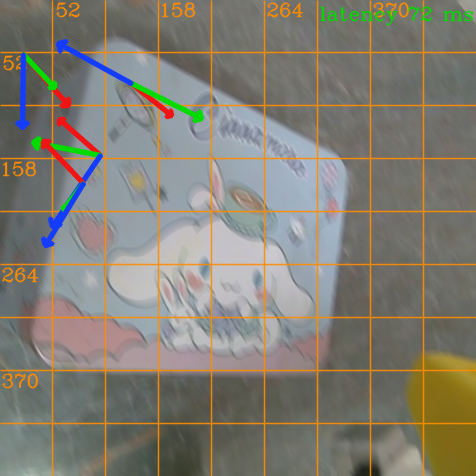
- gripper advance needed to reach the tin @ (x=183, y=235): 95 mm
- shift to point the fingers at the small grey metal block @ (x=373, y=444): 80 mm to the right, then 102 mm down
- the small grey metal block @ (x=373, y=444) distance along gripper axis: 58 mm
